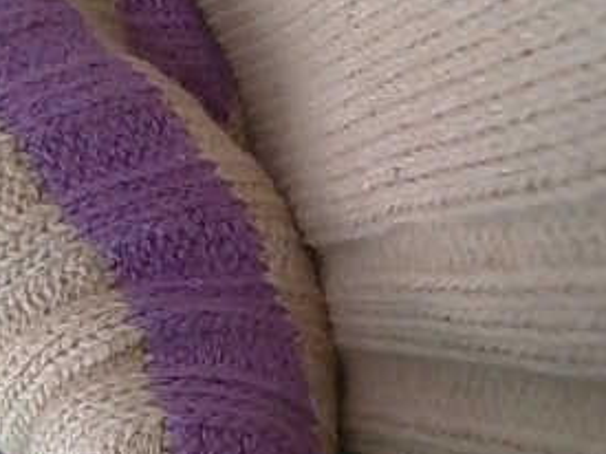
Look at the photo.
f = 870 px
From the camera, how far is pixel (252, 181)? ~8.2cm
Distance, the purple-striped cuff @ (153, 245) to pixel (181, 212)? ~0.4cm
How far is the purple-striped cuff @ (153, 245) from where the picture was taken? ~7.3cm
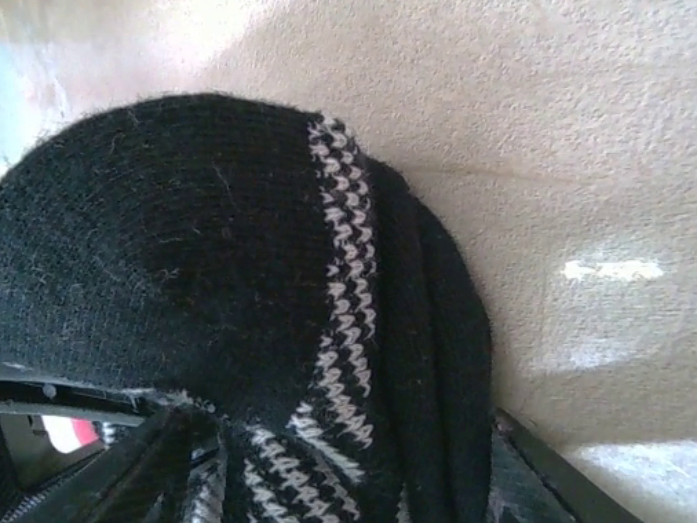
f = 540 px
From the camera, how far is the black sock @ (211, 271)? ~6.7cm
Distance, the black sock @ (211, 271) to pixel (517, 490)? ~5.0cm
How far is pixel (517, 490) from where the picture was taken? ~7.3cm
